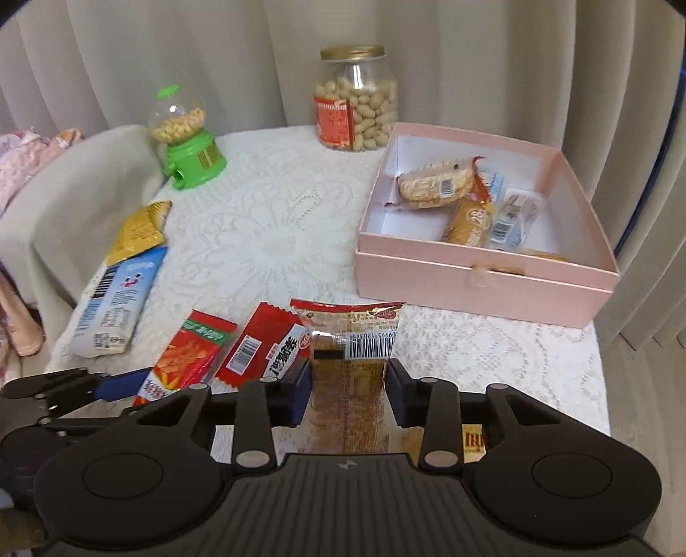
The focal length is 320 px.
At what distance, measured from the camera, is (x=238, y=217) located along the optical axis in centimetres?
34.6

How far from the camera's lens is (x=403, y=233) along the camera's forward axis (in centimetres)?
30.1

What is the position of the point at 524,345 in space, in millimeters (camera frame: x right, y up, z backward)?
(137, -43, -221)

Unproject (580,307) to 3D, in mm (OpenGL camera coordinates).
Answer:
(180, -14, -203)

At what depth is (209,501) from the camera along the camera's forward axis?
0.04m

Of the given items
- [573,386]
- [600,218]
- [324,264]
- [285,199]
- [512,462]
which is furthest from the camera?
[600,218]

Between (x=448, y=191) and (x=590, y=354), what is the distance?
0.640 feet

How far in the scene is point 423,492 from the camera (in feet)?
0.15

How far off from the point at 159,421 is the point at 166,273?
278mm

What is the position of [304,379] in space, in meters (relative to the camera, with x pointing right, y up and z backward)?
(-0.016, -0.031, -0.108)

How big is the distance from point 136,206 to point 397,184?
366mm

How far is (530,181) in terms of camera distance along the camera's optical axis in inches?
12.94

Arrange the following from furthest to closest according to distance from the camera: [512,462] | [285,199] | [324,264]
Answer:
[285,199], [324,264], [512,462]

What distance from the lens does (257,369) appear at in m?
0.22

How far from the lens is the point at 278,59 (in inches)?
16.32

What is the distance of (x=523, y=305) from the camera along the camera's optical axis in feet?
0.72

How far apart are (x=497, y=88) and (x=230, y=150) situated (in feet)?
1.45

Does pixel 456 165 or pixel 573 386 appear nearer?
pixel 573 386

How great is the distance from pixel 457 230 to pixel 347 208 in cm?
13.1

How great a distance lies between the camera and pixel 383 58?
345 millimetres

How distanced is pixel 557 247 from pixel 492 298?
130mm

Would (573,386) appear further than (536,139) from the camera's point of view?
No

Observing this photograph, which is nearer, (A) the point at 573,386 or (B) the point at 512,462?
(B) the point at 512,462
